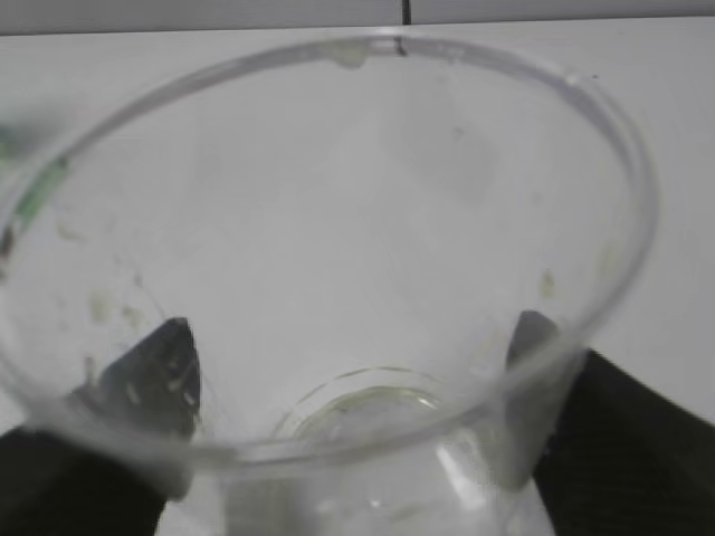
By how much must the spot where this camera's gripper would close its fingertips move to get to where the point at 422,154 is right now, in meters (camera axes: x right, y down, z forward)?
(0.027, -0.064, 0.106)

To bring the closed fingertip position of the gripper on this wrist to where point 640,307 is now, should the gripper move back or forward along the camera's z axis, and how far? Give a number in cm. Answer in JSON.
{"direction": "forward", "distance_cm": 3.3}

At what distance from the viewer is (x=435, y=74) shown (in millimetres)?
270

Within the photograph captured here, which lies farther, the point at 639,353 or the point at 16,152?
the point at 16,152

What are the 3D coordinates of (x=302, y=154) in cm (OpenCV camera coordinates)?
(-2.5, -4.0, 23.6)

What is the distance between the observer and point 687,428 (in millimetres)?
79

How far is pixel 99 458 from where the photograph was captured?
7.7cm

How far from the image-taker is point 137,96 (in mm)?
291

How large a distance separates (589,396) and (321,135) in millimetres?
180

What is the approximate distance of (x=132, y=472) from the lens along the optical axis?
90mm

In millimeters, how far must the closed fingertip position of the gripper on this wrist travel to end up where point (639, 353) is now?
77

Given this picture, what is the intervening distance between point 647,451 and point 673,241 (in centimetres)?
11.7

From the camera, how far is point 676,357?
142 mm

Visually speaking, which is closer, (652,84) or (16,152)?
(652,84)

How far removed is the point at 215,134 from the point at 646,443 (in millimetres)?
223

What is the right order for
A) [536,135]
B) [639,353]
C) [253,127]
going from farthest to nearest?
1. [253,127]
2. [536,135]
3. [639,353]

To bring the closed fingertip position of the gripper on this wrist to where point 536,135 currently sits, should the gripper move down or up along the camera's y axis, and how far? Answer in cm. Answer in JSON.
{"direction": "up", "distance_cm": 7.1}

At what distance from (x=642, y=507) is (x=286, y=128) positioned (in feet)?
0.690

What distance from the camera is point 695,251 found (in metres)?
0.167

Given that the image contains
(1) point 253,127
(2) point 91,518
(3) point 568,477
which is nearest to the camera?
(2) point 91,518

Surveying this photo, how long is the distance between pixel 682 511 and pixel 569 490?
0.109 ft

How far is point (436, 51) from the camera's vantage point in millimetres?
287

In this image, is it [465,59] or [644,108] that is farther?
[465,59]

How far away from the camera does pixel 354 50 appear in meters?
0.300

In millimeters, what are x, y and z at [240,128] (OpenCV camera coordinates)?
(-56, -55, 256)

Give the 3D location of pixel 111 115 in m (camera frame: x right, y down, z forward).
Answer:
(-0.127, -0.067, 0.281)
